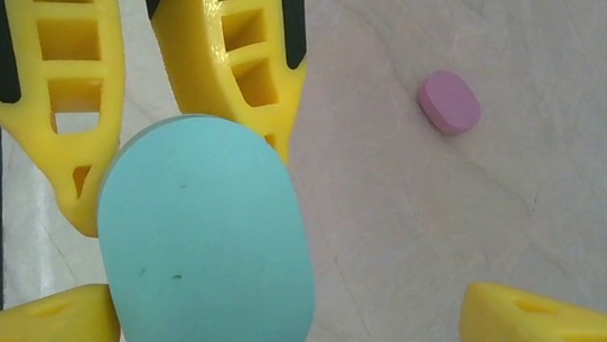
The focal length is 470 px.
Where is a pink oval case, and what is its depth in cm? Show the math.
Position in the image: (449, 102)
Opposite edges: (429, 74), (467, 131)
Size in the image = √((467 - 429)² + (131 - 74)²) = 69 px
True size ≈ 6.0 cm
Depth = focal length · true size / size in the image = 470 · 6.0 / 69 = 40.9 cm
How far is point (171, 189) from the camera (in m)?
0.087
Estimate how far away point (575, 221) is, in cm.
41.2
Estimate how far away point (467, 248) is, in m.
0.393
